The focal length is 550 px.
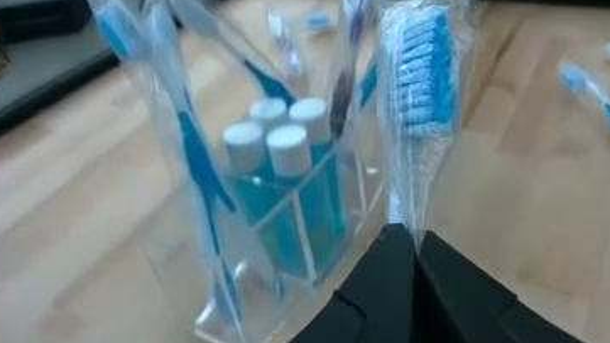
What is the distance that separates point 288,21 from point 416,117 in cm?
59.3

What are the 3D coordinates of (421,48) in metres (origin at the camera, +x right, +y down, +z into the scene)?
(0.026, -0.028, 0.120)

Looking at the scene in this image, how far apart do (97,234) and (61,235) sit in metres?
0.028

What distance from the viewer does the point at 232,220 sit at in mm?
305

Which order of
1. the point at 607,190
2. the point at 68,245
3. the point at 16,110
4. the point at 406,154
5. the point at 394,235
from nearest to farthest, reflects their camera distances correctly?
the point at 394,235, the point at 406,154, the point at 607,190, the point at 68,245, the point at 16,110

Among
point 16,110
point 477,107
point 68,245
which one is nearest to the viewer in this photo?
point 68,245

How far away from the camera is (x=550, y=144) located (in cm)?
40.9

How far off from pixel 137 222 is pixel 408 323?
1.240ft

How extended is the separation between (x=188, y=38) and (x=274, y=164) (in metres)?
0.441

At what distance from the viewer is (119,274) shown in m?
0.379

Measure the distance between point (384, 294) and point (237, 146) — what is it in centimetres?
23.7

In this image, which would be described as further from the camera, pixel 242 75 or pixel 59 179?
pixel 242 75

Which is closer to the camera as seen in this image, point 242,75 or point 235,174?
point 235,174

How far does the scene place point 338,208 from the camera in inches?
13.58

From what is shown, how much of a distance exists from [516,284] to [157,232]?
0.249m

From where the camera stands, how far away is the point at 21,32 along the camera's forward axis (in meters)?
3.327

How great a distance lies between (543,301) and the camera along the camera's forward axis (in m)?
0.300

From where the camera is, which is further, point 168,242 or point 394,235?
point 168,242

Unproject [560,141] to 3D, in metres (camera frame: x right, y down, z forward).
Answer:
(0.200, -0.024, 0.411)

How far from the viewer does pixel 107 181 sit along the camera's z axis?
18.44 inches

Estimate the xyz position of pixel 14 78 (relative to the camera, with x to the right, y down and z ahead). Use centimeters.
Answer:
(-149.6, -48.4, 296.1)

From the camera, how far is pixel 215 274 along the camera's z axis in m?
0.314

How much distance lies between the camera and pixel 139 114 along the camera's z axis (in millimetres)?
555
